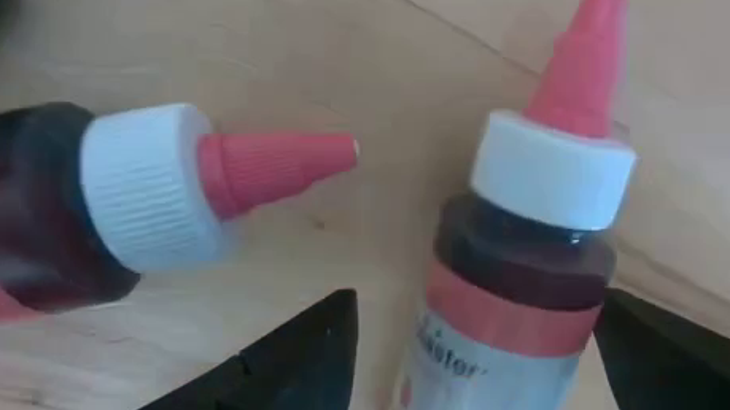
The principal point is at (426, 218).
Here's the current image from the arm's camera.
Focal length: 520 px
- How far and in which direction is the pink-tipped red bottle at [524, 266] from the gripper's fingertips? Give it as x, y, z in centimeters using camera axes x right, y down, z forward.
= [0.5, -1.1, -2.4]
